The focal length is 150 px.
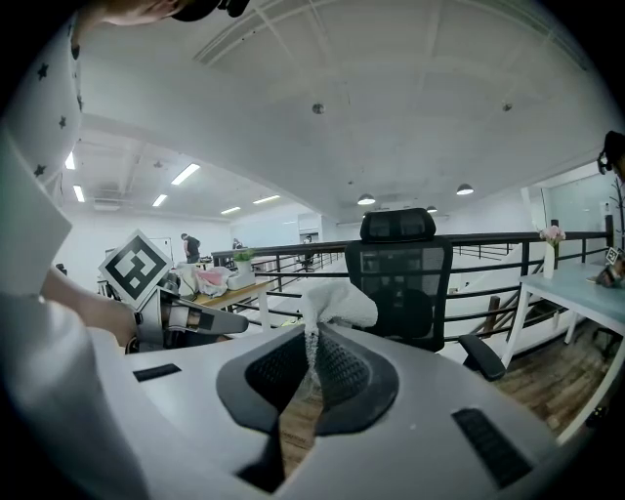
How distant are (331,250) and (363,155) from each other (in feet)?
10.764

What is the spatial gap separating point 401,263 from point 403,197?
564.8cm

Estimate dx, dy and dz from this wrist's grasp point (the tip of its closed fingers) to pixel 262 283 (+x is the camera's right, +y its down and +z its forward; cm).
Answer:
(-37.5, 18.8, 95.3)

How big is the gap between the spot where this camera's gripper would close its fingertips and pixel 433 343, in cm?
77.5

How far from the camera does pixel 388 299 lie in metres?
0.625

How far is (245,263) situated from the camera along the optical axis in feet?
3.174

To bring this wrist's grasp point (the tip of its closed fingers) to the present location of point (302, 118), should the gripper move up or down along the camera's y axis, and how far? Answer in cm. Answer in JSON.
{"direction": "up", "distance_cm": 225.7}

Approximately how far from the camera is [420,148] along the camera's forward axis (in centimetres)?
261.7

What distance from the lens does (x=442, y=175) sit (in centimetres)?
319.5

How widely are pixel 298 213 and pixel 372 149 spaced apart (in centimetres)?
356.1

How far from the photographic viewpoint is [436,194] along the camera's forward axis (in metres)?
4.120

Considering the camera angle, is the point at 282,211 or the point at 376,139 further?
the point at 282,211

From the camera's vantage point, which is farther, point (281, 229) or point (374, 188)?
point (281, 229)

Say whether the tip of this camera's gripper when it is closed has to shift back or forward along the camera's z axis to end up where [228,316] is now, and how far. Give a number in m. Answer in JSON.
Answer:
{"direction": "forward", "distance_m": 0.069}

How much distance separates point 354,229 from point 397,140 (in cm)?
435.0

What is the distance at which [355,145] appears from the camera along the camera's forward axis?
2.731 metres

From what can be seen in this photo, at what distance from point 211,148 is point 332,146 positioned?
7.727ft

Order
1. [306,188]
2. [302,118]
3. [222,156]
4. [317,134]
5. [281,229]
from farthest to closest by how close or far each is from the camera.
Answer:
[281,229] → [306,188] → [317,134] → [302,118] → [222,156]

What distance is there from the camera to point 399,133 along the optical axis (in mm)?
2321

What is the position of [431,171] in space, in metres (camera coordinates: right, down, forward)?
(3.375, -2.298, 3.248)

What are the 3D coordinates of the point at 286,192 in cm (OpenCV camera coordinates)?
(-57.7, -127.9, 305.7)

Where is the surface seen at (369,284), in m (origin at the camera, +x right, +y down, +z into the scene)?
(0.271, 0.159, 0.673)

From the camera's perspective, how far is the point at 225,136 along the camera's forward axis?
1475 millimetres

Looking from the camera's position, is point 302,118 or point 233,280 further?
point 302,118

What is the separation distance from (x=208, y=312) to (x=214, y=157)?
2.192 meters

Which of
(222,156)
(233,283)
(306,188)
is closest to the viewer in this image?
(233,283)

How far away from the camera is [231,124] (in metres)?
1.447
